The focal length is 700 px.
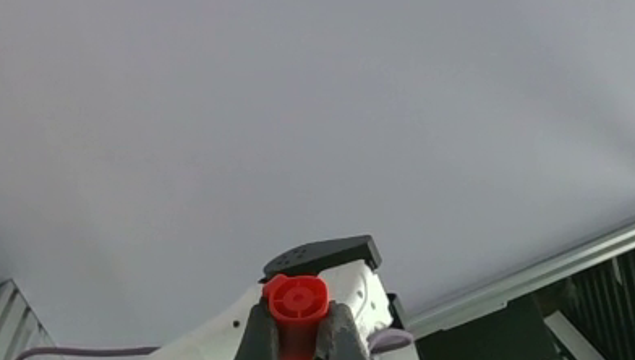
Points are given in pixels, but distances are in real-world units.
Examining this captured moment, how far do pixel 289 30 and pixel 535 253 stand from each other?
18.68 inches

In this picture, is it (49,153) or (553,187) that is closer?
(49,153)

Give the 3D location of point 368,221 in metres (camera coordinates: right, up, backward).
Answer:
(0.068, -0.056, -0.940)

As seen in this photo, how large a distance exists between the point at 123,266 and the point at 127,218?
0.231ft

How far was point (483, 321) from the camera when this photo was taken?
1.071 meters

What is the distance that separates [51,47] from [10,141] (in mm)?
126

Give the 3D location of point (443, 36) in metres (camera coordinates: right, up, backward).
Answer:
(0.151, 0.172, -0.861)

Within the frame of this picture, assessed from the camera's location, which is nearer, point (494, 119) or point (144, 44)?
point (144, 44)

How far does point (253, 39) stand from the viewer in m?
0.831

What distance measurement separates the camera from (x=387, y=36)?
2.794 ft

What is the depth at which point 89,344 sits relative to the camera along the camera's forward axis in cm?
94.6

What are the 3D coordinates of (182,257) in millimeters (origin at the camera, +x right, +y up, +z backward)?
(-179, -102, -918)

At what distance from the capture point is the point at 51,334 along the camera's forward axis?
933mm

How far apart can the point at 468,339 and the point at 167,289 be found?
469 mm

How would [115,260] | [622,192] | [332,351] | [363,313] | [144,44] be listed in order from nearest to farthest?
[332,351]
[363,313]
[144,44]
[115,260]
[622,192]

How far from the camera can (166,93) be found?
83.8 centimetres

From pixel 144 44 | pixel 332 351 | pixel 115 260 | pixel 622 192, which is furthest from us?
pixel 622 192

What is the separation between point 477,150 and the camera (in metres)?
0.925

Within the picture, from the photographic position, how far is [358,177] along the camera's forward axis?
91.5 cm

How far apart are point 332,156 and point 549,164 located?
0.975 feet

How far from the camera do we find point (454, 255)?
0.981 metres

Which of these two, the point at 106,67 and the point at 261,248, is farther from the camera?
the point at 261,248

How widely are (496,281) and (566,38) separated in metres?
0.348
